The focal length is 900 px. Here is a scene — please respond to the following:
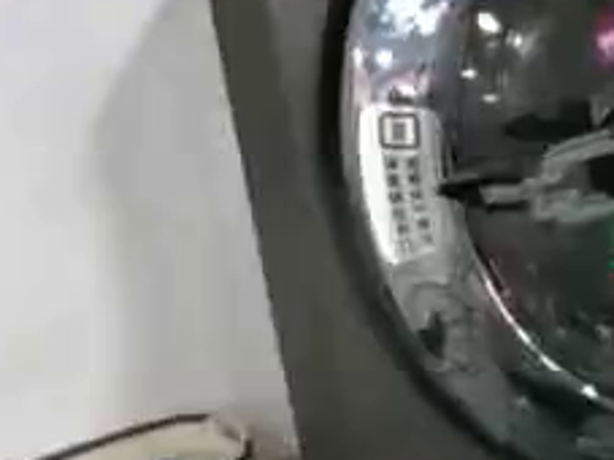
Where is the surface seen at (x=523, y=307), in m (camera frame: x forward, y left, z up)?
(0.618, -0.153, -0.055)

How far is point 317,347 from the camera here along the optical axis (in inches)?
25.54

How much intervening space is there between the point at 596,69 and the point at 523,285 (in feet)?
0.53

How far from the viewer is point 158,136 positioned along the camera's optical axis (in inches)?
56.94

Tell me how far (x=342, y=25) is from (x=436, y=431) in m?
0.30

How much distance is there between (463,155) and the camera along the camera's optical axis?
0.60 m

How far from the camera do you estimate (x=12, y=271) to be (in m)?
1.48

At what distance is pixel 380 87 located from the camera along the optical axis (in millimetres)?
578

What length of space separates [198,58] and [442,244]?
0.93 m

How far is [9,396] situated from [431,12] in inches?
45.52

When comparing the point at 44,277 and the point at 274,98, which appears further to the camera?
the point at 44,277

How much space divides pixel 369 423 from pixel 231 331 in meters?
0.83

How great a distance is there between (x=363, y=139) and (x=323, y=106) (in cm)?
5.0

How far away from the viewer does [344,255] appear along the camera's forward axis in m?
0.63

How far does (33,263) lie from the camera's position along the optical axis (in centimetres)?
147.2

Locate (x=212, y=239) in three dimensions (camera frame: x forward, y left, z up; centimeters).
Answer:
(145.8, 14.7, -1.7)

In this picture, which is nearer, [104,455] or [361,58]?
[361,58]

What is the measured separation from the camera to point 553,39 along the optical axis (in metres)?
0.62

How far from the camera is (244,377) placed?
1.47 meters

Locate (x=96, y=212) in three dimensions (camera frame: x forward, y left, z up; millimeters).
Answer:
(1460, 330, 26)
